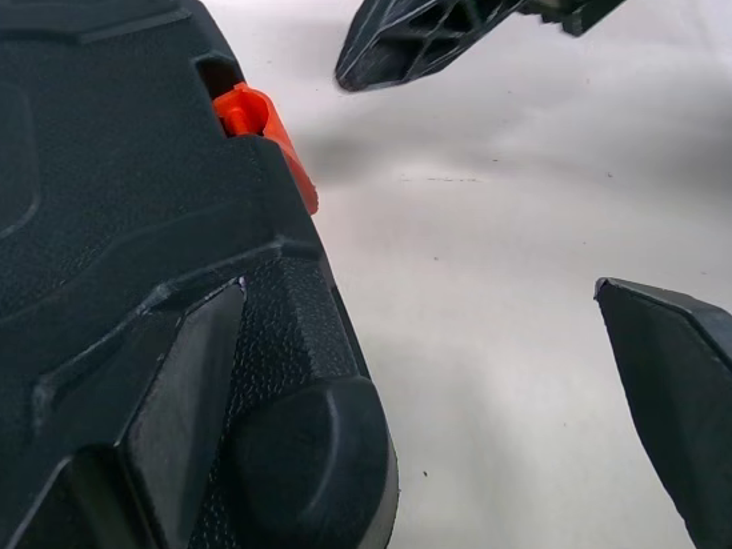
**Question:** Compared with the spot at pixel (503, 295), is the spot at pixel (46, 305) farther from the camera? Return JSON.
**Answer:** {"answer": false}

**Question:** Give me the range from the camera to the spot at pixel (235, 313). In inches, please. Return JSON.
**Answer:** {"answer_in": 3.8}

**Question:** Let me know how far beyond the spot at pixel (56, 317) the spot at pixel (335, 144) sits along the viewing direction. In inches, please. Return JSON.
**Answer:** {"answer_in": 3.9}

**Question:** Determine the distance from the spot at pixel (503, 295) to the spot at pixel (335, 144). In inches, please. Return JSON.
**Answer:** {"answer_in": 3.4}

